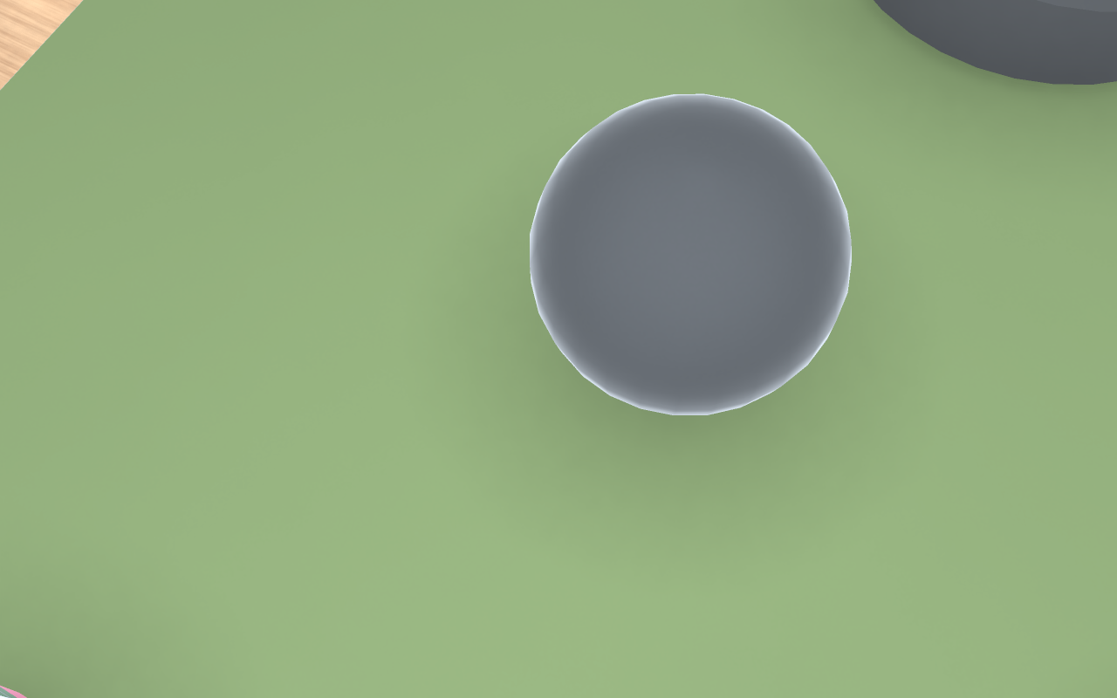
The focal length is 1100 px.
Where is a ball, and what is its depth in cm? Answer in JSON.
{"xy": [690, 254], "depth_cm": 19.8}
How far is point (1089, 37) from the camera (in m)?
0.268
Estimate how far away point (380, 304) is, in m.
0.264
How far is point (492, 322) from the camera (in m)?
0.262
